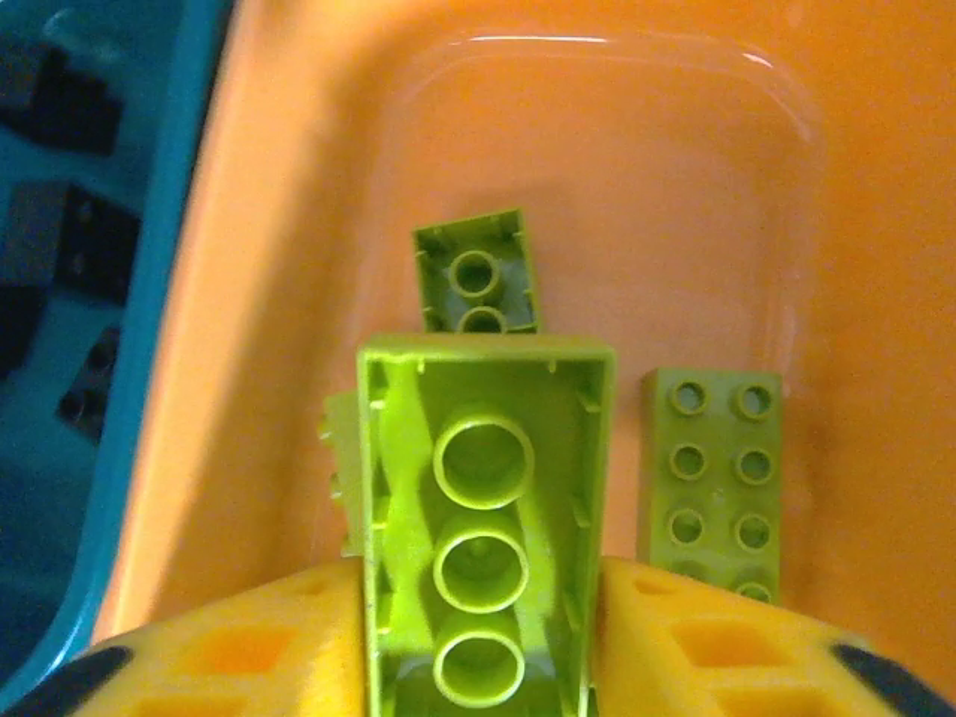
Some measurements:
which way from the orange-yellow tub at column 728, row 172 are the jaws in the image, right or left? left
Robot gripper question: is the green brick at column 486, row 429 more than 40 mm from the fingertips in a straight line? no
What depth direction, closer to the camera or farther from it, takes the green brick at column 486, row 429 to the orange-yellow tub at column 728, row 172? farther
